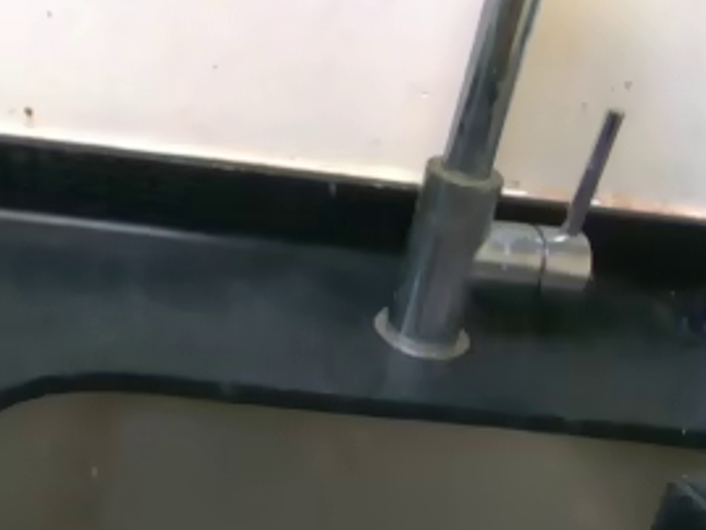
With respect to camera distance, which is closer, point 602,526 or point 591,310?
point 602,526

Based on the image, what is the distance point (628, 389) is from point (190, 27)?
290 mm

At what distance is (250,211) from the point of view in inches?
19.21

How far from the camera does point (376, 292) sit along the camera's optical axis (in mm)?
474

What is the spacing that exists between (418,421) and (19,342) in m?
0.18

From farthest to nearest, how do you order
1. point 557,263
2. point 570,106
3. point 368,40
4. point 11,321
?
1. point 570,106
2. point 368,40
3. point 557,263
4. point 11,321

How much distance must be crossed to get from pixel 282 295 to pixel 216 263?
4.3 centimetres

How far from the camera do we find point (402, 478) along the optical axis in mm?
394

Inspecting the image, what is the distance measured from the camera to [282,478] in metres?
0.38

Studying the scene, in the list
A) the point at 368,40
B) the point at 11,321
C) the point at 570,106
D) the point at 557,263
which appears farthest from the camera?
the point at 570,106

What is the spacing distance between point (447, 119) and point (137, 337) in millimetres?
219

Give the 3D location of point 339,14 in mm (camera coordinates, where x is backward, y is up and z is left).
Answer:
(-463, 136, 8)

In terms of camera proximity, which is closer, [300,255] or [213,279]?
[213,279]

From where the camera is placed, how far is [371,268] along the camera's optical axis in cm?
49.3

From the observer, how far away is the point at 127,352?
1.262ft

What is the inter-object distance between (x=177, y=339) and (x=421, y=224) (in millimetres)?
126

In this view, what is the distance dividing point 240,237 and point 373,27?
0.14 metres

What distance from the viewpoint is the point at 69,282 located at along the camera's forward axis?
1.391ft

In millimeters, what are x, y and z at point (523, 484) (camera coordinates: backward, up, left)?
(-407, -97, -74)

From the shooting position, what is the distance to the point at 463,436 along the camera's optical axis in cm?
40.3

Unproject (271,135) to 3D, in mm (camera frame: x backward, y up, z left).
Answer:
(-488, 75, 47)

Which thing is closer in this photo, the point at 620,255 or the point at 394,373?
the point at 394,373

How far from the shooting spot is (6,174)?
1.501 feet
